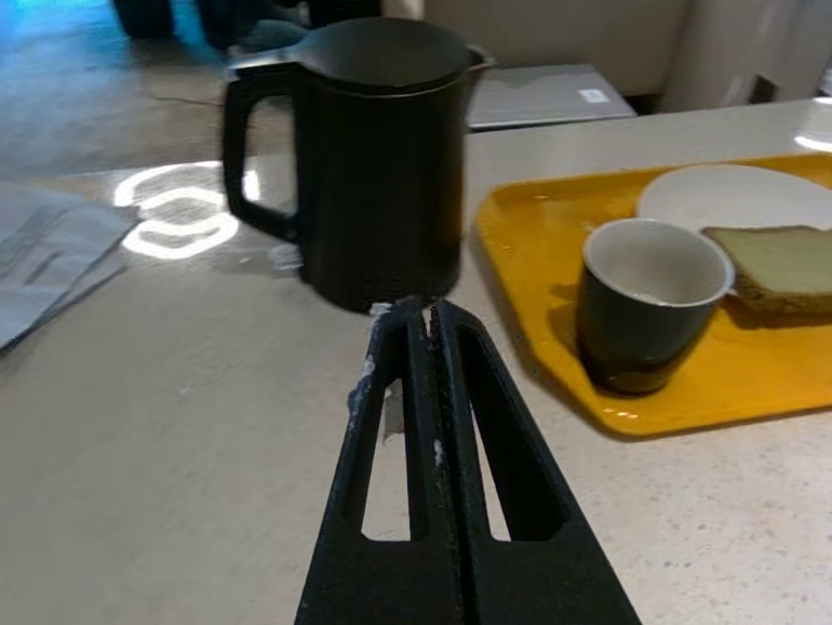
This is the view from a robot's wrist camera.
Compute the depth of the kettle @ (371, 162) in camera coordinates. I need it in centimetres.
~48.9 centimetres
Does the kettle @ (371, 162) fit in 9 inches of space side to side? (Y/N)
Y
